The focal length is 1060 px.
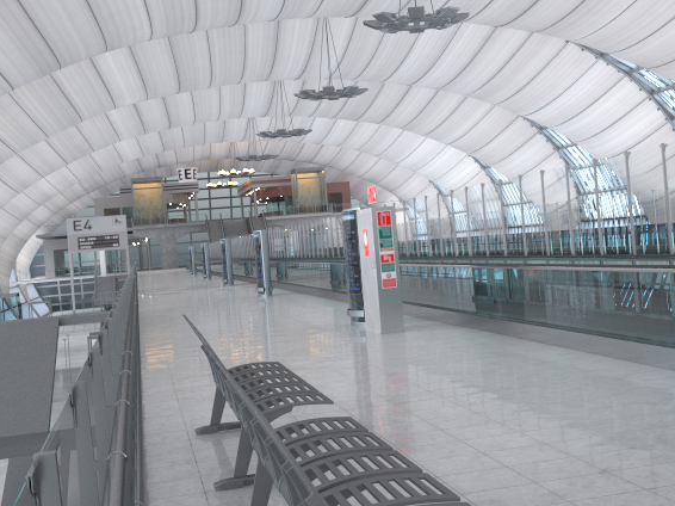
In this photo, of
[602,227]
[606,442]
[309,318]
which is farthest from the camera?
[309,318]

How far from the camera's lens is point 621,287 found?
10.2 meters

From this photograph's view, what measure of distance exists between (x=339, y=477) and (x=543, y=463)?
7.42ft

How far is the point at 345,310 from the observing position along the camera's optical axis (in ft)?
68.9

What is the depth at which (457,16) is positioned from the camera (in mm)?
38767

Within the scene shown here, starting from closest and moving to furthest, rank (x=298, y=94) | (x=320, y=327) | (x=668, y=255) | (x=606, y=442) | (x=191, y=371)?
(x=606, y=442) → (x=668, y=255) → (x=191, y=371) → (x=320, y=327) → (x=298, y=94)

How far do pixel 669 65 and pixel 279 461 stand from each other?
50598 millimetres

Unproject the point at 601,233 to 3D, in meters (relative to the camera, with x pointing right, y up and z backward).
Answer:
(3.57, 0.26, -14.04)

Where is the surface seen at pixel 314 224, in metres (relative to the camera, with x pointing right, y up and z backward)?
(-0.79, 0.99, -37.32)

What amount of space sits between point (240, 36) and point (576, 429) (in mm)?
54569

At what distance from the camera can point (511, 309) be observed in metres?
13.4

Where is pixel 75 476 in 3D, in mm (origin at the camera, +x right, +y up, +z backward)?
(-591, -507, -2496)

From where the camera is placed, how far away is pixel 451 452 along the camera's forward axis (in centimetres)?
656

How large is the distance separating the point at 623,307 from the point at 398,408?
2973 mm

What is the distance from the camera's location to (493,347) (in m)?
12.1

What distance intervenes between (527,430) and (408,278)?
37.8 ft

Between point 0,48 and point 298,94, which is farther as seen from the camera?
point 298,94

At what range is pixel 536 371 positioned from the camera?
9811 millimetres

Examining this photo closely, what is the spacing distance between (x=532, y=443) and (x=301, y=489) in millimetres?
3454

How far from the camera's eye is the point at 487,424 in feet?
24.3

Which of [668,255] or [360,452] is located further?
[668,255]

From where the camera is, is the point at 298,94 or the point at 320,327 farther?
the point at 298,94

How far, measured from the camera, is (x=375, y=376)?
1056 cm
